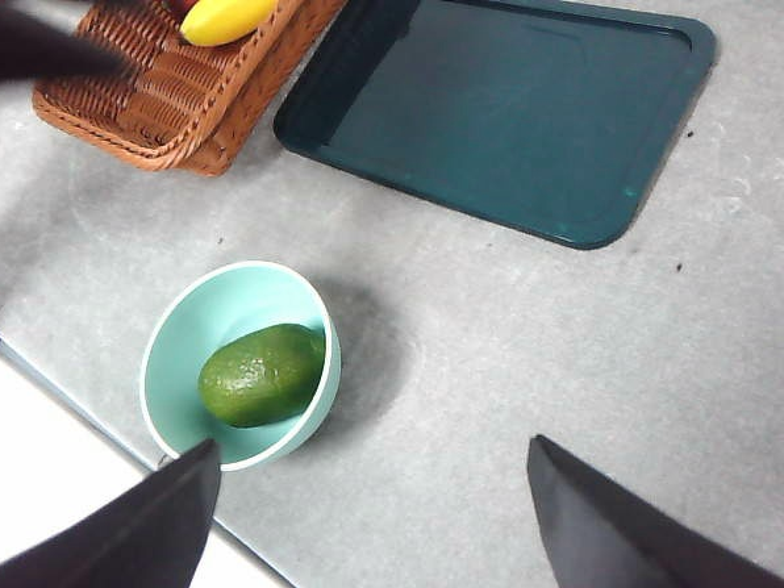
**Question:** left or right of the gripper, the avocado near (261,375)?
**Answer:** Left

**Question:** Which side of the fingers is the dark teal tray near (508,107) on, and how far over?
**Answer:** Right: 0.088 meters

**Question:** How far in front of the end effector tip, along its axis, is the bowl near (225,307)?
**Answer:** 0.246 meters

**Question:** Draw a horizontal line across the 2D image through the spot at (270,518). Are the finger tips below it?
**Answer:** No

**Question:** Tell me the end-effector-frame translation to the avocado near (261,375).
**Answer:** Left: 0.062 meters, down: 0.076 meters, forward: 0.185 meters

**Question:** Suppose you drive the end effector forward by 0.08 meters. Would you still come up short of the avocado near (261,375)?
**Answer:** Yes

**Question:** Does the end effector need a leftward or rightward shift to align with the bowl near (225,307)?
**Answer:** Left

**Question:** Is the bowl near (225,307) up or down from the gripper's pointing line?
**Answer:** Down

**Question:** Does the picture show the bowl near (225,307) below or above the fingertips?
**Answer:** Above

